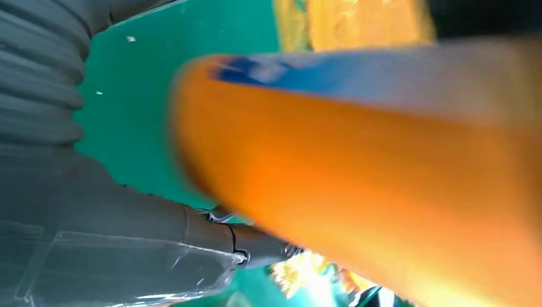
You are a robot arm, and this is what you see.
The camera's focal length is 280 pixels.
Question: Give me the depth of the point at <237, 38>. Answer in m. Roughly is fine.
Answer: 0.24

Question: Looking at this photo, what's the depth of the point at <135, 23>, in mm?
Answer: 198

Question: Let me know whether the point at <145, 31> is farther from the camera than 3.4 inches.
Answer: Yes

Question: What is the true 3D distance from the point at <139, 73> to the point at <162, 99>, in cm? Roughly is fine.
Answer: 3

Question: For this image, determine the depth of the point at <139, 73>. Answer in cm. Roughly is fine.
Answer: 21

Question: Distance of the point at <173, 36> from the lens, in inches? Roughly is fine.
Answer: 8

